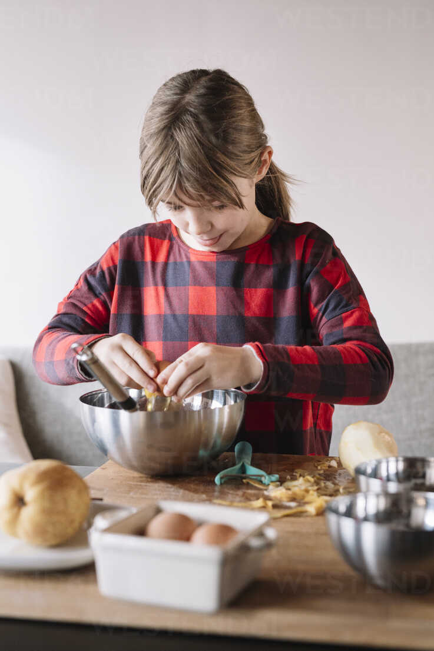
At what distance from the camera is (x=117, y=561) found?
0.60 metres

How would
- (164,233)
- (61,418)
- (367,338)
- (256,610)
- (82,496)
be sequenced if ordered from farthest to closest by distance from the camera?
(61,418) > (164,233) > (367,338) > (82,496) > (256,610)

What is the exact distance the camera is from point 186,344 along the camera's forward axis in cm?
141

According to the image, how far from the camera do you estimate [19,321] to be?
2697 millimetres

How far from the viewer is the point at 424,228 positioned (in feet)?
8.07

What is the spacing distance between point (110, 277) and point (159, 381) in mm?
526

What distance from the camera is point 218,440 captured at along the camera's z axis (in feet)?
3.31

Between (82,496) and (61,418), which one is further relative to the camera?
(61,418)

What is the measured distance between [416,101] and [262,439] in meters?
1.69

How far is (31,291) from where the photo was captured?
106 inches

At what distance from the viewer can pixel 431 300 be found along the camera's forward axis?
247 centimetres

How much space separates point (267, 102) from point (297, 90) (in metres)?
0.12

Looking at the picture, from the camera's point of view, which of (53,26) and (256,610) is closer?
(256,610)

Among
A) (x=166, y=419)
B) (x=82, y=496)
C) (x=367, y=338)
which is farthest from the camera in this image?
(x=367, y=338)

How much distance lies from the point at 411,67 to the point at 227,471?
2.00 meters

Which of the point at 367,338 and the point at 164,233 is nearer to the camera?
the point at 367,338

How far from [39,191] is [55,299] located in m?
0.46

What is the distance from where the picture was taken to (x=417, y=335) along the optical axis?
97.6 inches

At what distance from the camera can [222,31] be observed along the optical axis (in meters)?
2.50

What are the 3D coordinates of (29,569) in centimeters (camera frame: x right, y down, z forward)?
(-20, 26, 66)

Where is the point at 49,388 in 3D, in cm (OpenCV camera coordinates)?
(-65, 25, 242)

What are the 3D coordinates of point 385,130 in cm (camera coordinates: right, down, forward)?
(66, -77, 244)

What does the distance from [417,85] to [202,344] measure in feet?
6.19
